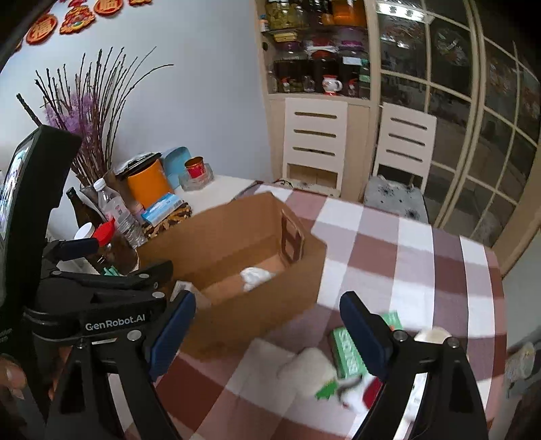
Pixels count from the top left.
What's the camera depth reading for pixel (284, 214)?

Around 30.3 centimetres.

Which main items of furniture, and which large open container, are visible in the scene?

Table, white chairs, glass-fronted cabinet, cardboard box

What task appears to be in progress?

Items appear to be being moved between the table and an open box.

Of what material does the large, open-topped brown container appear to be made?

Cardboard

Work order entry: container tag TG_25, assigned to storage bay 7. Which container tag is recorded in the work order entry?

TG_25

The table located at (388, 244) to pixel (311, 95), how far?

Around 96.6 centimetres.

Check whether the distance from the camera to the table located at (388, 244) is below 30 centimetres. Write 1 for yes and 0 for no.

0

